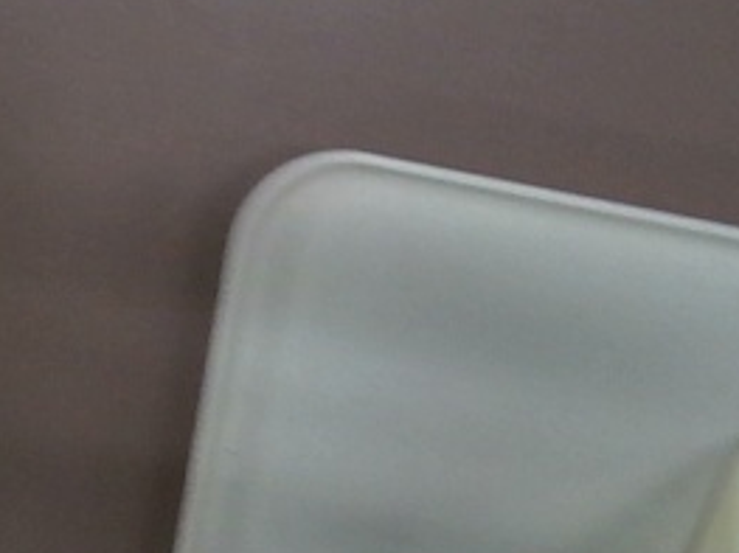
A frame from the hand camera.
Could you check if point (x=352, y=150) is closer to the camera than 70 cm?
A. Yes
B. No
A
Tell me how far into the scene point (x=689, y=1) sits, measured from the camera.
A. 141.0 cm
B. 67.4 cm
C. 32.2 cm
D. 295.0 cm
C
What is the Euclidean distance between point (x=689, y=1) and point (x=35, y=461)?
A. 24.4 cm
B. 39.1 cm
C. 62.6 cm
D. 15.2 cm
A
